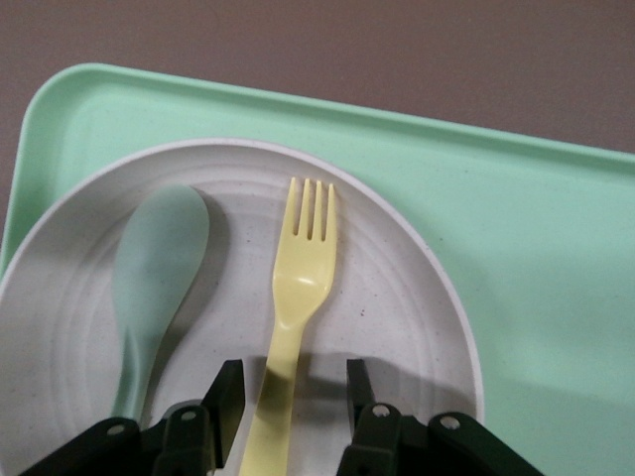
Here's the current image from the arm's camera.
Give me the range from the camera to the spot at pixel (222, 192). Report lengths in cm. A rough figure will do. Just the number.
16

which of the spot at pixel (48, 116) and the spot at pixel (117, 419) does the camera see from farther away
spot at pixel (48, 116)

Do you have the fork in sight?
Yep

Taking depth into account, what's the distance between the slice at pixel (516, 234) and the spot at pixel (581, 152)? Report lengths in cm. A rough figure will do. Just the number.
Not in view

